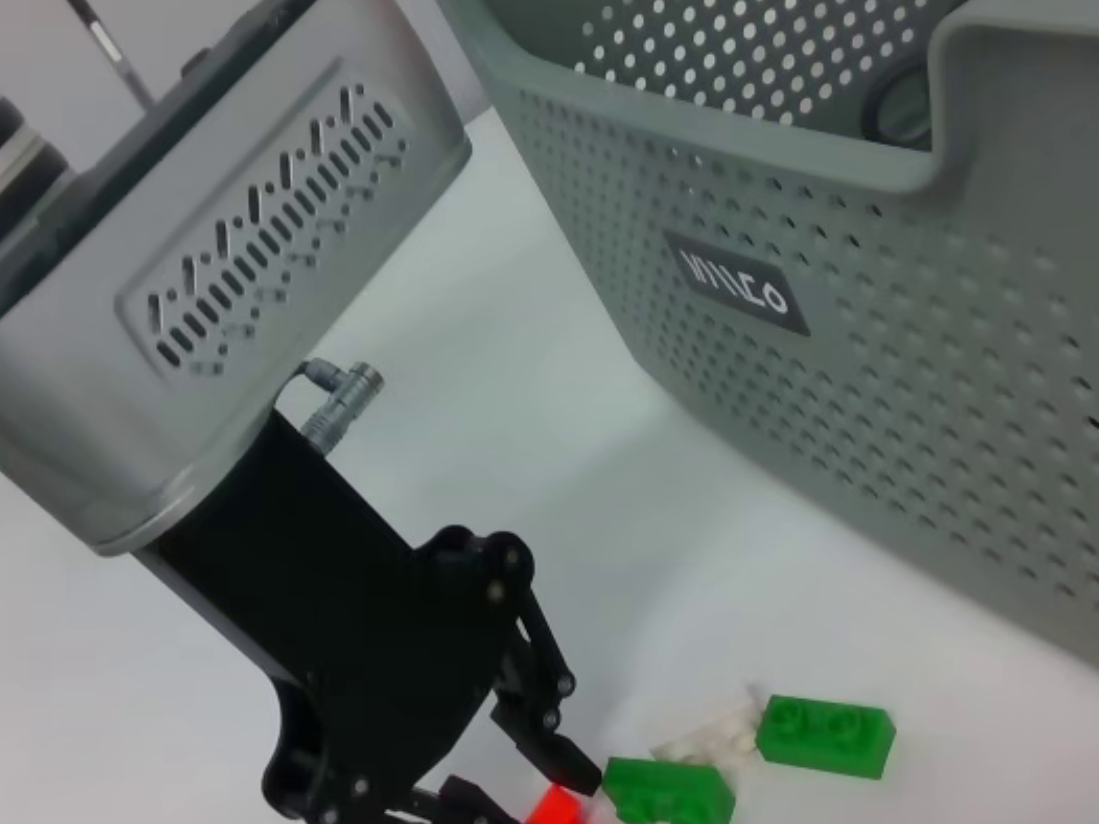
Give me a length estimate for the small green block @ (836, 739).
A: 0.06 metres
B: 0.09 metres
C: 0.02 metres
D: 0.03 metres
D: 0.03 metres
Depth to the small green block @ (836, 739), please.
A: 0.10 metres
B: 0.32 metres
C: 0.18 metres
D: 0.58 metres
B: 0.32 metres
